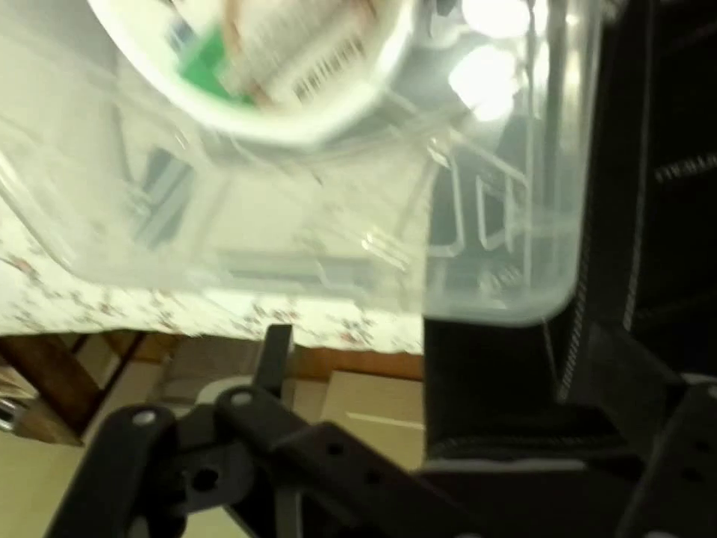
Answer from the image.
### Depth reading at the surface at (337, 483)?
83 mm

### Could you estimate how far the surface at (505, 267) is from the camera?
316 mm

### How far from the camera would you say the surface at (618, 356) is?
145 mm

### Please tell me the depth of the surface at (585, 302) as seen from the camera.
311 mm

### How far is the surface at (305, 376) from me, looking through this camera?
2426 mm

